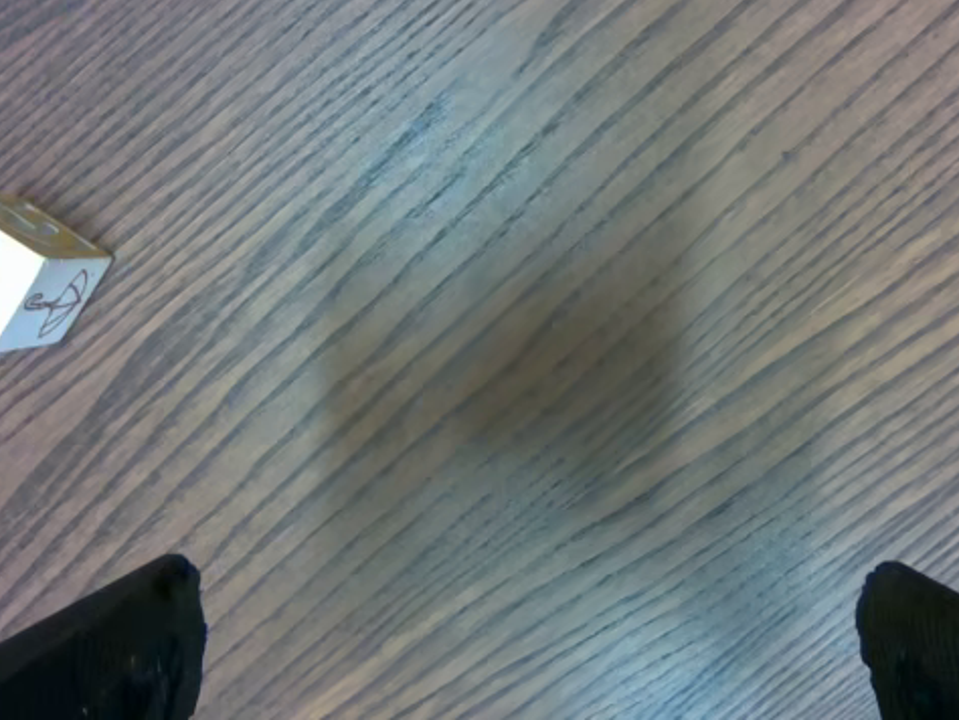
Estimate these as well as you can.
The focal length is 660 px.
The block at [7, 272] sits 15.8 centimeters from the gripper's fingertips.
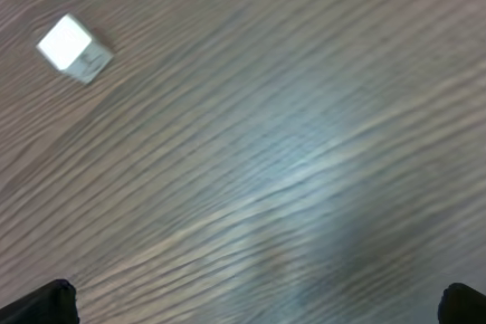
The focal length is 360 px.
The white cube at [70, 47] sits 24.0 centimeters from the gripper's fingertips.
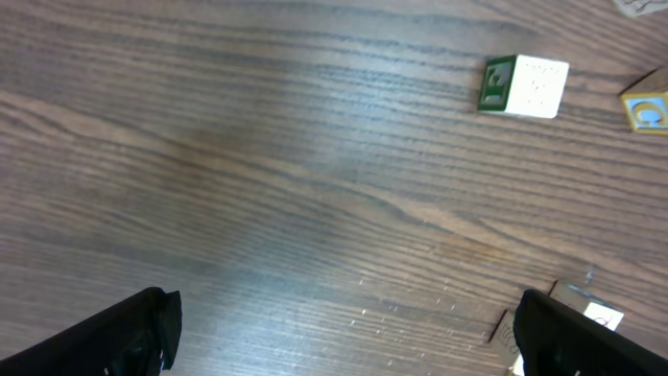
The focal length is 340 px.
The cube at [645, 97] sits 23.8 centimeters from the gripper's fingertips.
